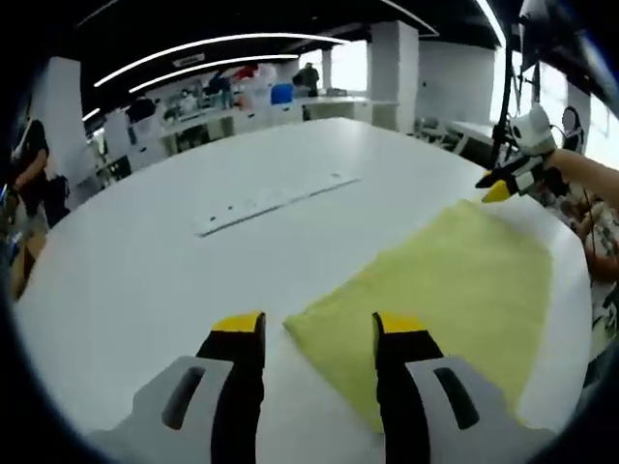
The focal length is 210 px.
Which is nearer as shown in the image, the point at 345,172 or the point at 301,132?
the point at 345,172

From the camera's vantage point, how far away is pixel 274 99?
2.002 meters

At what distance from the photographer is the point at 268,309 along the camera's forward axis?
0.175m

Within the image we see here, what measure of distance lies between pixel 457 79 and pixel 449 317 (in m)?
4.773

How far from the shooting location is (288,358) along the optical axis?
0.457ft

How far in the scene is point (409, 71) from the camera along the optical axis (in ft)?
9.468

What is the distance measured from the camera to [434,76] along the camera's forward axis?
2950mm

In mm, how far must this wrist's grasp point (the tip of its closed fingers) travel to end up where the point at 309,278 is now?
80

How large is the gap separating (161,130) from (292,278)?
2.169 m

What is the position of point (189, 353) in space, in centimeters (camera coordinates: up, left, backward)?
(-11.2, 11.7, -13.2)

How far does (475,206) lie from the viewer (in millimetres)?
303

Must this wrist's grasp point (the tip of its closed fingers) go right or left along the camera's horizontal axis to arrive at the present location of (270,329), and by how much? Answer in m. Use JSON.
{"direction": "left", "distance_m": 0.039}

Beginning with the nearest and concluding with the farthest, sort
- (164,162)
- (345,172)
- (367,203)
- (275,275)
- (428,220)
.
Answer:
(275,275) < (428,220) < (367,203) < (345,172) < (164,162)

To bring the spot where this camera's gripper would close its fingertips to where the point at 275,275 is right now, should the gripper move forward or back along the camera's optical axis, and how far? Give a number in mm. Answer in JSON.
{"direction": "forward", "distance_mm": 83}

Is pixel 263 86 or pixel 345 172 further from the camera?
pixel 263 86

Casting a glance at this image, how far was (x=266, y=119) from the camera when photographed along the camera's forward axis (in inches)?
75.81

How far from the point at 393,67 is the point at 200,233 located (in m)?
4.348

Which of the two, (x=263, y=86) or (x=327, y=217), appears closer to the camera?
(x=327, y=217)

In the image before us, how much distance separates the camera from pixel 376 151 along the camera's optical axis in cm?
52.1

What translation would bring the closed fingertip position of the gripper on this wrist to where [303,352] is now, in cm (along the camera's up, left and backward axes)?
(-4.9, 1.0, -1.9)

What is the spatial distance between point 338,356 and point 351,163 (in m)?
0.393

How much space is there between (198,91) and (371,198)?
249.20 inches

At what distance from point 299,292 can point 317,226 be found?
0.336 feet

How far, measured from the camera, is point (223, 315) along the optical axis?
167mm

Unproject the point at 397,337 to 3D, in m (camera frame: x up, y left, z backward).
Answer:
(-0.050, -0.036, -0.079)

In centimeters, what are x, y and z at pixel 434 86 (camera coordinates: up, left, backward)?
(302.8, -247.8, -307.5)

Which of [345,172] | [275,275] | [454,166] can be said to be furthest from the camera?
[454,166]
